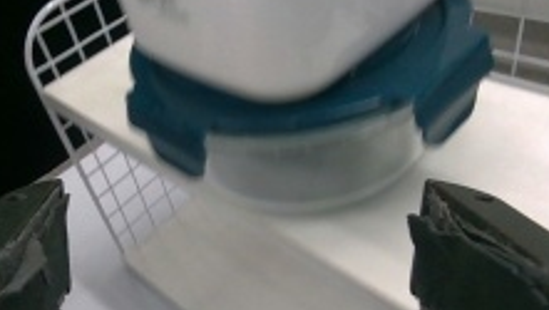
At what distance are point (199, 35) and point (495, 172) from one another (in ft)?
0.493

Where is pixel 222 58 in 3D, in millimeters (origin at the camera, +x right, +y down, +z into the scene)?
(-19, -35, 197)

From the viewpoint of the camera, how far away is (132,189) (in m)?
0.574

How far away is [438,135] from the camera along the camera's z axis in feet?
0.682

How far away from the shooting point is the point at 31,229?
0.260ft

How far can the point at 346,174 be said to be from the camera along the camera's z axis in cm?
23.3

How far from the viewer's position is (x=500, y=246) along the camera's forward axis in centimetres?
8.4

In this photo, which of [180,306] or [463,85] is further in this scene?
[180,306]

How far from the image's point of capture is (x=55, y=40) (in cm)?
92.5

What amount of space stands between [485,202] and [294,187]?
138 mm

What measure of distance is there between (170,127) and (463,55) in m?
0.111

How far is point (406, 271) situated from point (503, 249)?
0.142 metres

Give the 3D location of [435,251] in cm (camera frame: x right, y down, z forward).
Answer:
(2.7, 1.7, 9.7)

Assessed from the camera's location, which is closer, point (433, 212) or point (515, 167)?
point (433, 212)

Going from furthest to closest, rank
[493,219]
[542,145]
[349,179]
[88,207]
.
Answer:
[88,207] → [542,145] → [349,179] → [493,219]

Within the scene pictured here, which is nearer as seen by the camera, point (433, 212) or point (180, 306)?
point (433, 212)

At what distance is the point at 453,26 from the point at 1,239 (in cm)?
19.2

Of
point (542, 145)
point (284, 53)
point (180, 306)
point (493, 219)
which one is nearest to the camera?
point (493, 219)

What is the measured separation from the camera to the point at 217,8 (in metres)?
0.183

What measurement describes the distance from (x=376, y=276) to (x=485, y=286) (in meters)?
0.138

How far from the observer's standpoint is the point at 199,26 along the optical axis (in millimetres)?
194

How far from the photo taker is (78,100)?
38.1 cm

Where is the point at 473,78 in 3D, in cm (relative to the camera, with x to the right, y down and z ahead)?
(7.2, -2.8, 21.4)
